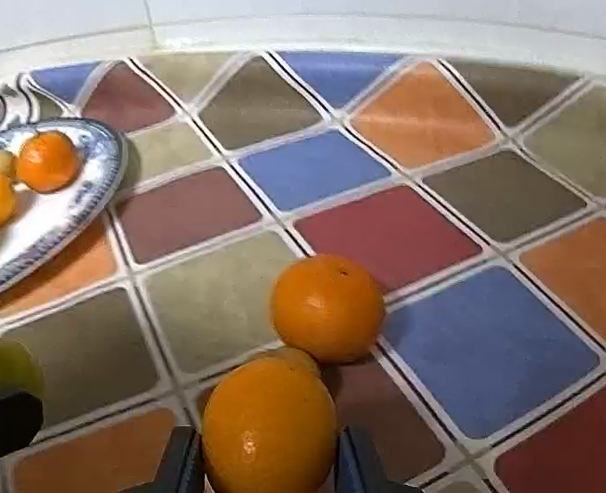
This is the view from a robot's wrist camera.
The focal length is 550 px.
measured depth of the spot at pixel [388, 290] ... 231 mm
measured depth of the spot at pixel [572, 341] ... 199 mm
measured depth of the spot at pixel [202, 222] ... 281 mm
